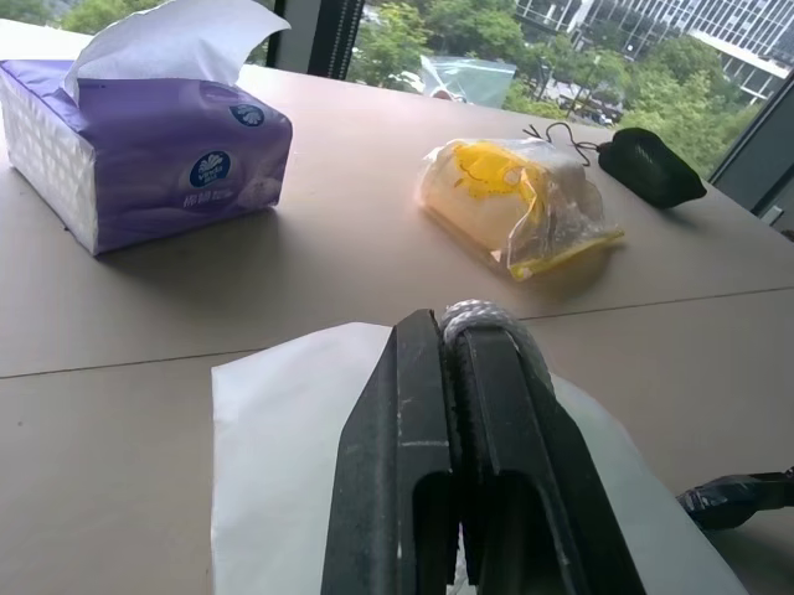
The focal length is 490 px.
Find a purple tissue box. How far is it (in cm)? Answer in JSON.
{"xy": [147, 149], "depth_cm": 22.4}
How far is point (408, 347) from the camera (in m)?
0.077
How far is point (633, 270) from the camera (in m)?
0.437
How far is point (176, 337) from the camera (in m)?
0.218
